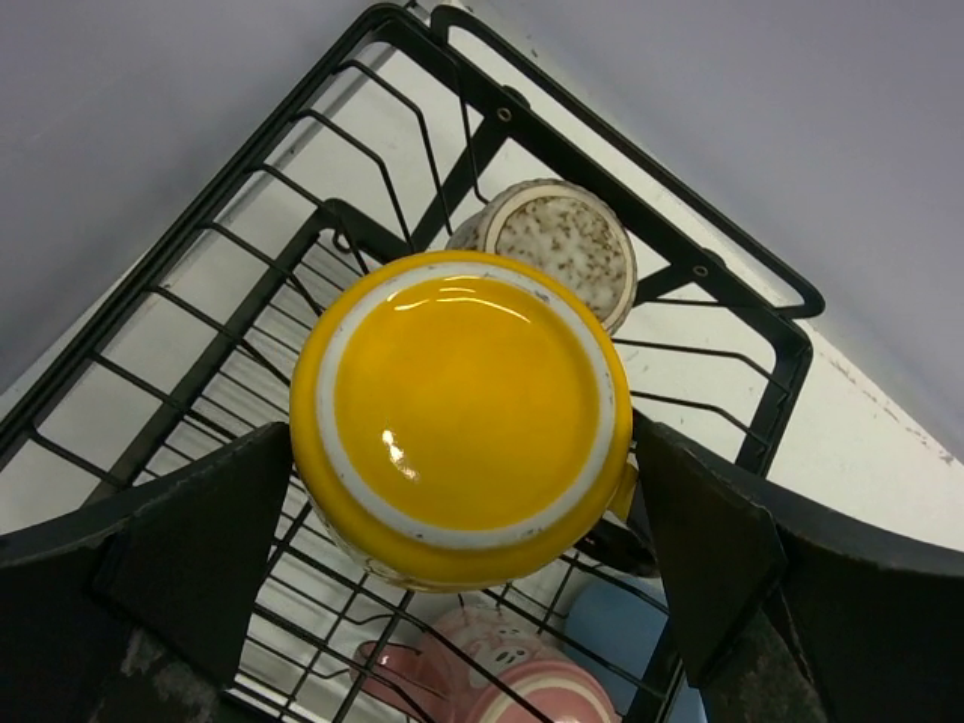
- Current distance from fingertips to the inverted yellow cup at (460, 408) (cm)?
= 2.1
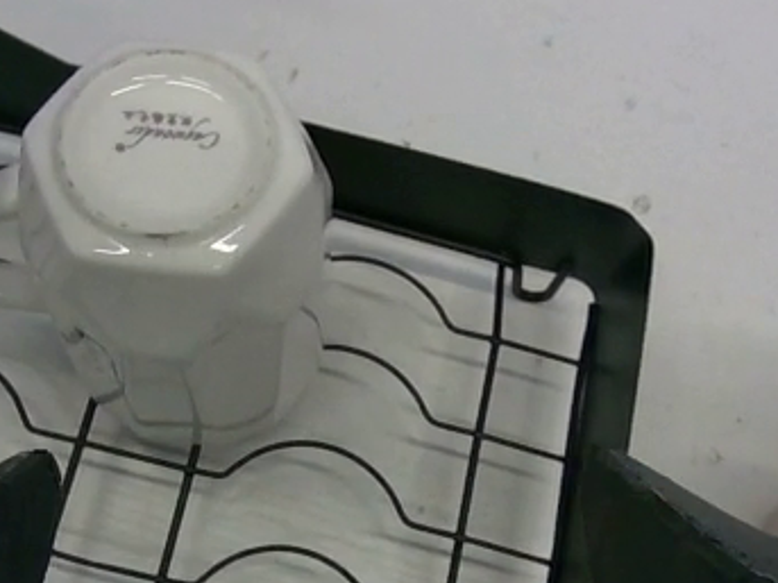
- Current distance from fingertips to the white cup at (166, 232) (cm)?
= 7.2
